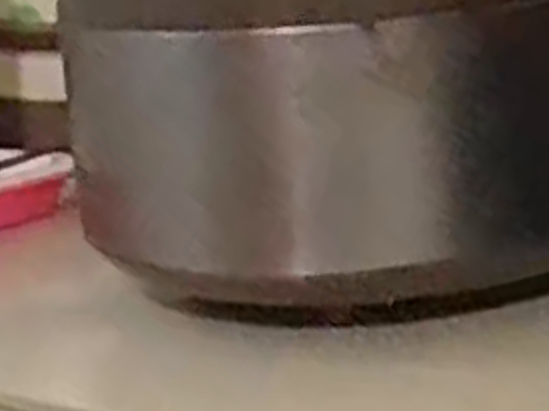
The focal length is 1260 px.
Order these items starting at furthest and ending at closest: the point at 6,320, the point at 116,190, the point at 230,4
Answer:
the point at 6,320 → the point at 116,190 → the point at 230,4

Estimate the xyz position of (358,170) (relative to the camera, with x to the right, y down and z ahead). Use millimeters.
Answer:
(39, -16, 585)

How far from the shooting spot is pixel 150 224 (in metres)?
0.612

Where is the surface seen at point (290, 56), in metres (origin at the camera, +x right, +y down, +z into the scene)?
(0.007, -0.064, 0.550)

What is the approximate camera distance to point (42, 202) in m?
0.815

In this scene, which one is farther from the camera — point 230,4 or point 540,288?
point 540,288

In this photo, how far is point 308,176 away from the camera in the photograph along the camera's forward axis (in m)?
0.577

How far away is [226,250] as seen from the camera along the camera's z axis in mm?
602

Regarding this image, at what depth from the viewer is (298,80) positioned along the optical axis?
1.822 feet

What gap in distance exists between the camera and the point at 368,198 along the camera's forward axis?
1.956 feet

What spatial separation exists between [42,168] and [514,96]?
36.2cm

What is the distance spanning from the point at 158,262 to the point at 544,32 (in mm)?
212

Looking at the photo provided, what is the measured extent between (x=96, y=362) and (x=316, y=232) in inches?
12.37

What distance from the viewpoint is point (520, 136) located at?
0.606 meters

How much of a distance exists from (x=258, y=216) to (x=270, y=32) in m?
0.096

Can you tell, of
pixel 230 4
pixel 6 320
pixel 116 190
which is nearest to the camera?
pixel 230 4

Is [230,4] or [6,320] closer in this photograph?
[230,4]

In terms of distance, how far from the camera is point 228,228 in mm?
597

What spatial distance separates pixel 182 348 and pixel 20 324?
107mm

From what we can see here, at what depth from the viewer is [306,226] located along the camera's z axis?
1.930ft

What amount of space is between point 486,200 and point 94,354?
1.136 ft

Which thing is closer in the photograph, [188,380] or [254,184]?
[254,184]

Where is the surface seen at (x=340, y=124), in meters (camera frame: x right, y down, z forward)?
(0.029, -0.036, 0.567)
